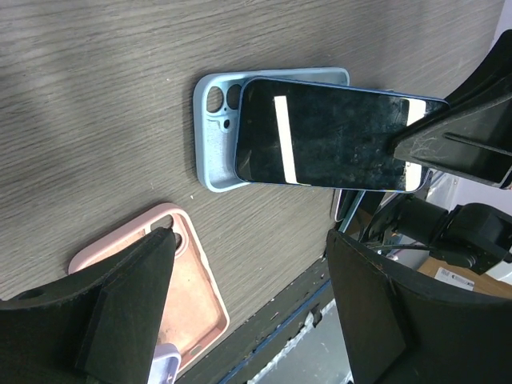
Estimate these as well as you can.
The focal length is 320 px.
1. State whether the blue phone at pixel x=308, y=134 appears left or right of the gripper.
(a) left (b) right
(b) right
2. The distance from the gripper fingertips to the pink case at pixel x=194, y=319 is what?
(a) 15.1 centimeters (b) 8.0 centimeters (c) 4.2 centimeters
(a) 15.1 centimeters
3. Please check if the fingers are aligned to the hard plastic case at pixel x=216, y=140 within 3.7 centimeters.
(a) Yes (b) No
(a) Yes
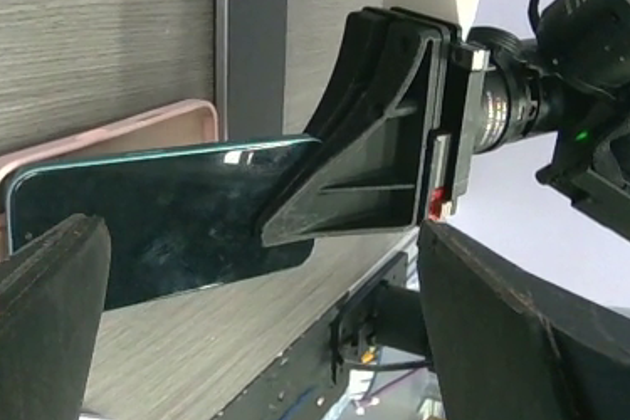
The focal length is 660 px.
4. State whether the black phone at pixel x=178, y=207 appears left or right of the gripper.
(a) left (b) right
(a) left
5. The distance from the gripper fingertips to the pink case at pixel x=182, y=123 is what?
(a) 20.6 centimeters (b) 11.6 centimeters
(a) 20.6 centimeters
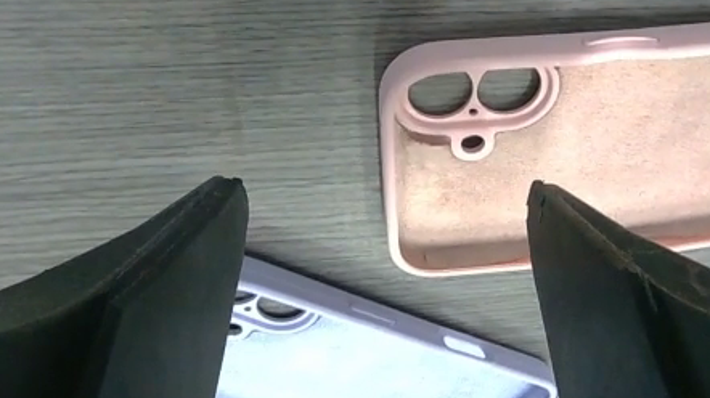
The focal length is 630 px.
6. State whether the pink case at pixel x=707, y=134 appears left or right of the gripper.
(a) right (b) left
(a) right
